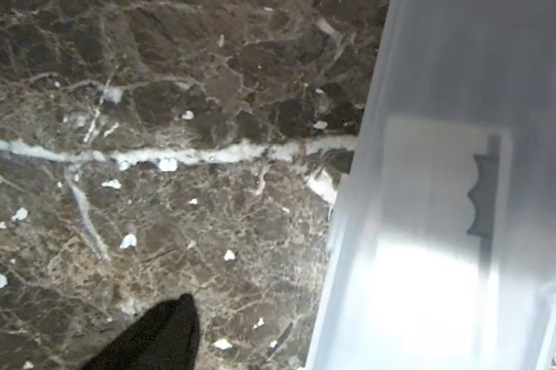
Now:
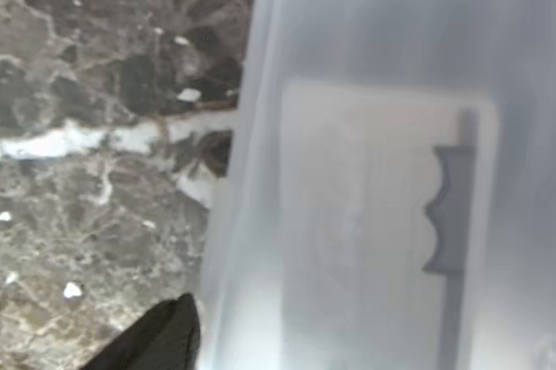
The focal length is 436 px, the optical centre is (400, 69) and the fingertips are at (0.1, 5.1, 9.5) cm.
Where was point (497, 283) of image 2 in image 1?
[514, 243]
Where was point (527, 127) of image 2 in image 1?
[530, 146]
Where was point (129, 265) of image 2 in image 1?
[269, 238]
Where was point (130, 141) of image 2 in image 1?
[280, 154]
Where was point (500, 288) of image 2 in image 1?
[515, 247]
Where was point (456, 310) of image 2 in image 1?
[487, 260]
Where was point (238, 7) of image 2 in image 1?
[355, 71]
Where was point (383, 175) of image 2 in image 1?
[444, 179]
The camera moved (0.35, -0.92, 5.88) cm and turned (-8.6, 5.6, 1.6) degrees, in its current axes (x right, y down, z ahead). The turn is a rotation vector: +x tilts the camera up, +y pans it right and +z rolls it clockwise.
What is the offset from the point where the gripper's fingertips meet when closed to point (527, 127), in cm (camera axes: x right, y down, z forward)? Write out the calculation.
Same point in image 1: (530, 146)
Lens distortion: small, but non-square pixels can throw off triangulation
Estimated depth ≈ 9.5 cm
Right of the camera = (x − centre x) × depth / focal length = (527 − 400) × 9.5 / 436 = 2.8 cm
Down from the camera = (y − centre y) × depth / focal length = (127 − 69) × 9.5 / 436 = 1.3 cm
From the fingertips = (right, down, depth) − fingertips = (2.8, 1.3, 9.5) − (0.1, 5.1, 9.5) = (2.7, -3.8, 0.0) cm
Would the fingertips close on that exact spot? no
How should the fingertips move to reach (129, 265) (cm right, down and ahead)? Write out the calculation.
Same point in image 1: (269, 238)
Lens distortion: small
With the camera's turn undone = (269, 238) rotated by (8.6, -5.6, -1.6) degrees = (232, 175)
Parallax in x = 232 − 129 = 103 px
Pixels from centre = 232 − 400 = -168 px
Depth = (focal length × move right − pixels from centre × move ahead) / parallax = (436 × 0.35 − (-168) × 5.88) / 103 = (152.6 − (-987.84)) / 103 = 1140.44 / 103 = 11.1 cm
Right of the camera ≈ -6.9 cm
Down from the camera ≈ 4.7 cm
From the fingertips = (right, down, depth) − fingertips = (-6.9, 4.7, 11.1) − (0.1, 5.1, 9.5) = (-7.0, -0.4, 1.6) cm
Would the fingertips close on that exact spot? no
